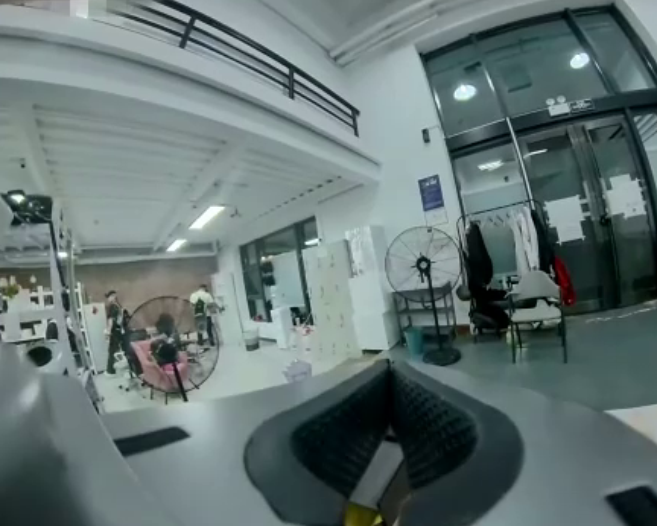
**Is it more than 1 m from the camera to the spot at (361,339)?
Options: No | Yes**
Yes

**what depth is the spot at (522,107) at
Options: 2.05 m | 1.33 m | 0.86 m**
2.05 m

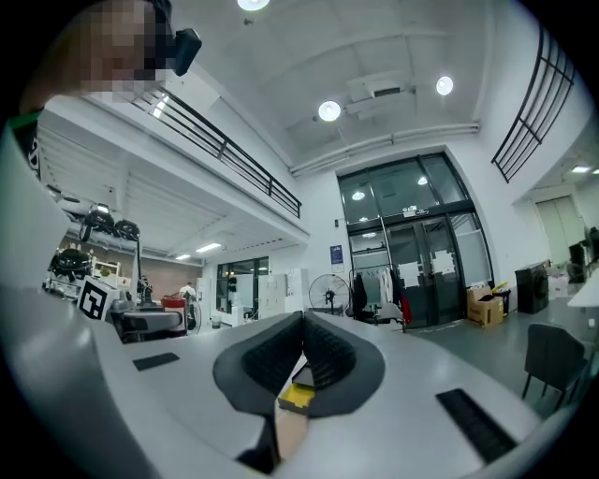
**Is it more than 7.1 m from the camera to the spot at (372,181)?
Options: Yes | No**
No

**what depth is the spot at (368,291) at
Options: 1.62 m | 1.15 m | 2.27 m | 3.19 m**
3.19 m

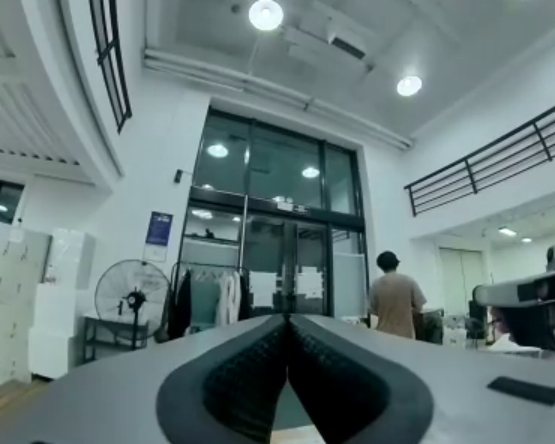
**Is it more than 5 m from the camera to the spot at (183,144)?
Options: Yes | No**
No

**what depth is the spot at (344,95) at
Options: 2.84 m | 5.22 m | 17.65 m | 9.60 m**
5.22 m

